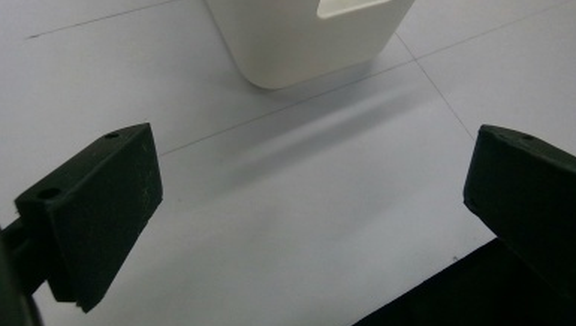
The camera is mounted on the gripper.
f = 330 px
[request] Need to know the nearer one: point (491, 32) or point (148, 238).
[reply] That's point (148, 238).
[request] Checking: how far is point (95, 23) from my camera right now?
[reply] Depth: 7.1 inches.
[request] Compute the depth of point (219, 144) in camera coordinates.
[reply] Looks like 6.4 inches.
